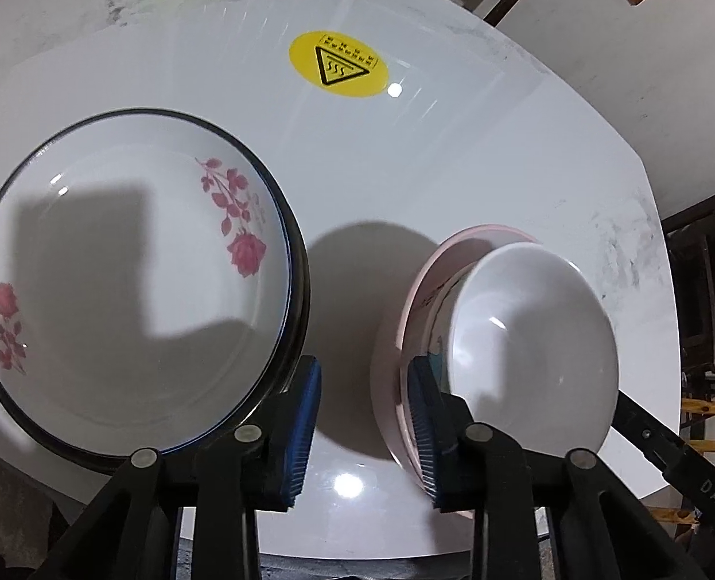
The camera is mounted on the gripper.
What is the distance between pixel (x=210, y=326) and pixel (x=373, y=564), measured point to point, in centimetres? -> 18.9 cm
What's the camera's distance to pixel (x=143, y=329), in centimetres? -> 15.8 cm
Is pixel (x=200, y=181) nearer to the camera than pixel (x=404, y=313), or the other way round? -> pixel (x=404, y=313)
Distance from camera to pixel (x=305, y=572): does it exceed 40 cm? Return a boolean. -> false
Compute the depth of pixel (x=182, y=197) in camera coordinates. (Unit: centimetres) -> 17.4 cm
